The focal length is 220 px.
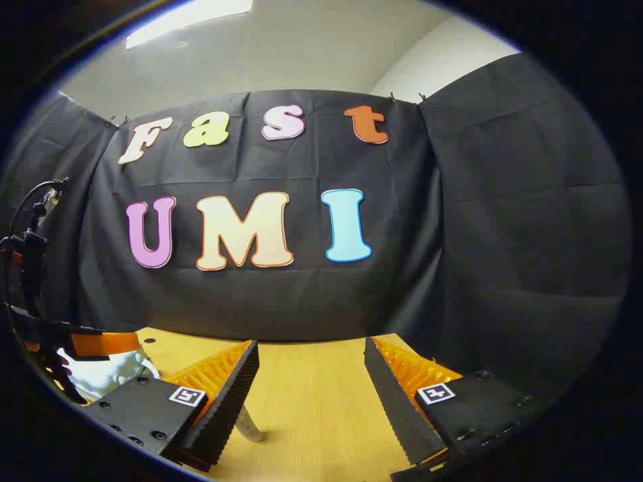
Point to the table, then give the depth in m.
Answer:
(313, 402), 0.404 m

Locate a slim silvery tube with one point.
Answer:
[250,425]

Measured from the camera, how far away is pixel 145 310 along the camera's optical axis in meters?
0.689

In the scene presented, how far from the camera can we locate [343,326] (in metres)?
0.785

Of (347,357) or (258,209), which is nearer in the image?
(347,357)

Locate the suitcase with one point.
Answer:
(105, 375)

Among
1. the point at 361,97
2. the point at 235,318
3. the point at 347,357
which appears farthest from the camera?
the point at 361,97

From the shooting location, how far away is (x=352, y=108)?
3.315ft

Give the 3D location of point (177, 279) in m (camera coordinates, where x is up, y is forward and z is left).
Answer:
(-0.173, 0.721, 0.580)

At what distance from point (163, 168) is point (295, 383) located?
1177mm

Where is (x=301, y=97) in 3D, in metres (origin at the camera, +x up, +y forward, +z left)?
(0.952, 0.999, 0.103)

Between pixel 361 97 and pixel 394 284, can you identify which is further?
pixel 361 97

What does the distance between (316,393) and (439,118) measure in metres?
1.495

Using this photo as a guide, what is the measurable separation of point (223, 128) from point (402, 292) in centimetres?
124.2

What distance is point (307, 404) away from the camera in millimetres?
395

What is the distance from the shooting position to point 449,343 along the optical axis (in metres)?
0.762

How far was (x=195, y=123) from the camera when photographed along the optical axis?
35.47 inches

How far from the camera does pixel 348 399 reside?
1.338 feet

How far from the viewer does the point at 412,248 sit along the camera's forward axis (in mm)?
873

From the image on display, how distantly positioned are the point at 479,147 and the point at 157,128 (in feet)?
5.782
